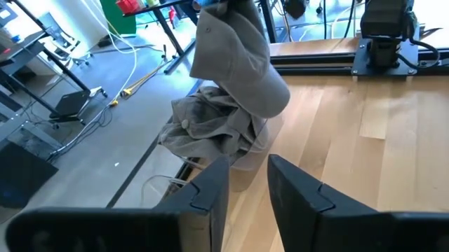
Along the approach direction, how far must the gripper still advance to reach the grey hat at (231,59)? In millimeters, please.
239
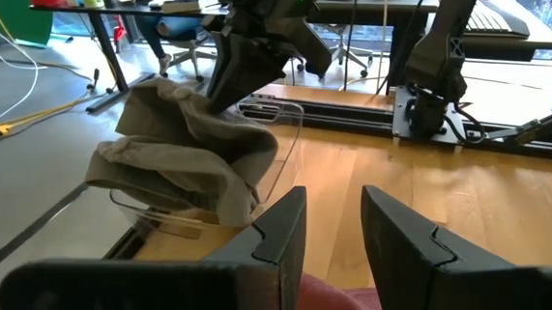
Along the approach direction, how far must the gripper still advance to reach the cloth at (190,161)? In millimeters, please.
175
